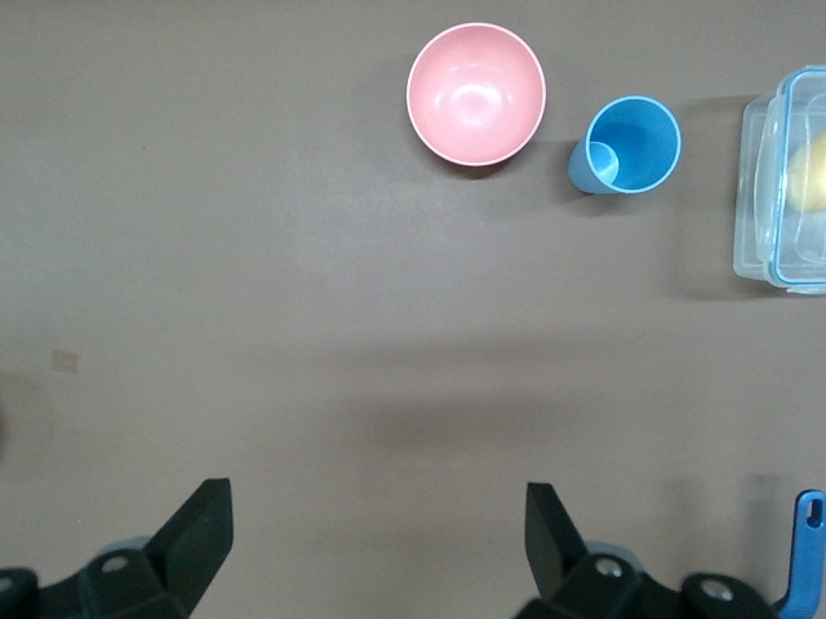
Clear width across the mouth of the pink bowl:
12.5 cm
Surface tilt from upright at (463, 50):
41 degrees
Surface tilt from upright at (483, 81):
67 degrees
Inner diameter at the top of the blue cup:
7.7 cm
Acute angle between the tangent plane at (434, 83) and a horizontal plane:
39 degrees
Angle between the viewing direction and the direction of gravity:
5 degrees
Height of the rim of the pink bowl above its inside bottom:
4.0 cm
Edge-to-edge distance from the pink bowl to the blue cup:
3.9 cm
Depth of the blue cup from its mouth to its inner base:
10.3 cm
